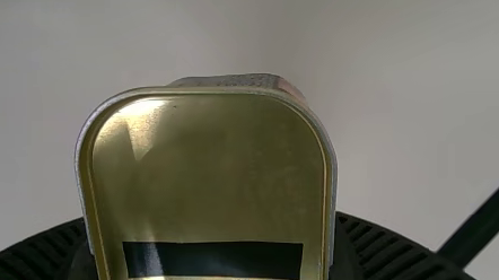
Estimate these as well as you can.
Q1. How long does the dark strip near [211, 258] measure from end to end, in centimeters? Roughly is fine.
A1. It measures roughly 4 cm.

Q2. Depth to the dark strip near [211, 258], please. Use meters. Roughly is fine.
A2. Approximately 0.10 m.

